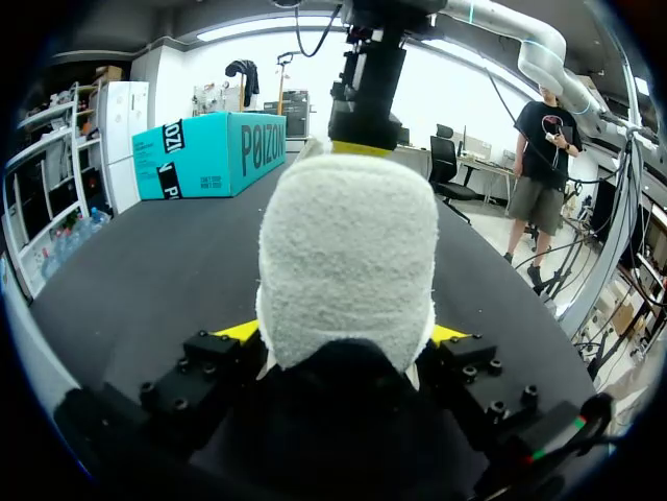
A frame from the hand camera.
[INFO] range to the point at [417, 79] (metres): 2.37
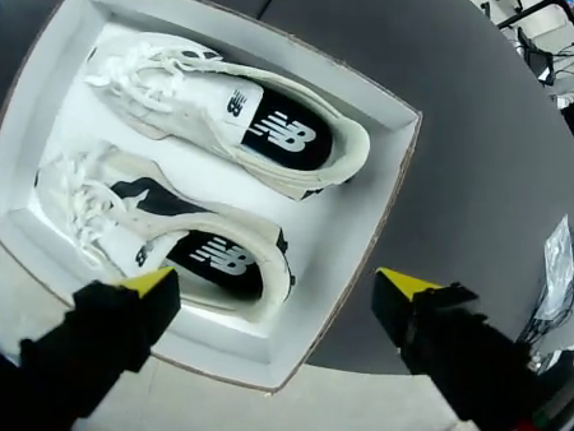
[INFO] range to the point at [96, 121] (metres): 0.24
